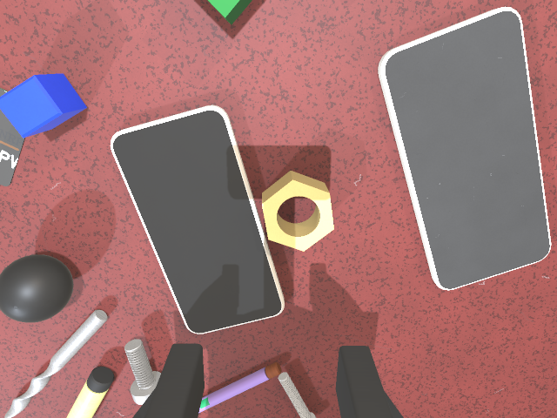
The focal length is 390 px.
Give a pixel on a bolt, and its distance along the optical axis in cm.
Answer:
[141,372], 26.1 cm

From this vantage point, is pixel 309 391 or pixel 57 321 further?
pixel 309 391

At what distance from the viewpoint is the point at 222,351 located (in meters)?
0.278

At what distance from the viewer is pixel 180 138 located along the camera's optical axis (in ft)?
0.707

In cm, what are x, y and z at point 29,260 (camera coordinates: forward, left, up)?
(22.3, 14.3, -3.0)

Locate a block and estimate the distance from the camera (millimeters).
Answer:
(41, 104), 186 millimeters

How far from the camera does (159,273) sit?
0.834 feet

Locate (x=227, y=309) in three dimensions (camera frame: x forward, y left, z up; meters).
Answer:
(0.256, 0.033, -0.066)

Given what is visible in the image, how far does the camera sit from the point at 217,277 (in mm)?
247

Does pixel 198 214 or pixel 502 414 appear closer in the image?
pixel 198 214

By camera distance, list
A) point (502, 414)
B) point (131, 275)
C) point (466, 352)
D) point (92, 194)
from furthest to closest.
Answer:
point (502, 414), point (466, 352), point (131, 275), point (92, 194)

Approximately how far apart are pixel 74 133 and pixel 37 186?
41mm

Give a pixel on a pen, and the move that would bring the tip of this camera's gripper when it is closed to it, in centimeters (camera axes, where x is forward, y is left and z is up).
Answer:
[240, 386], offset (16.3, 2.5, -8.0)

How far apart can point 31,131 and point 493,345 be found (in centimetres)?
32.3

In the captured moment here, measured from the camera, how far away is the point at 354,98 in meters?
0.219

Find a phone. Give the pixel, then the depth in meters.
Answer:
(200, 218), 0.233 meters

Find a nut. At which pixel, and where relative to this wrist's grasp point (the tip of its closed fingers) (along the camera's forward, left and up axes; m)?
[305, 228], offset (0.118, -0.019, 0.035)

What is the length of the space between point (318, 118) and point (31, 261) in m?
0.183

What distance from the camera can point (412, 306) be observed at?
0.883ft

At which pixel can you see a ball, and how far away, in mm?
(35, 288), 215 mm

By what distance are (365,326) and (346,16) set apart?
19.8 cm

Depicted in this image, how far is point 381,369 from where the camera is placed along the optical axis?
28.8 centimetres

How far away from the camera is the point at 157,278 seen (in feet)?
0.837
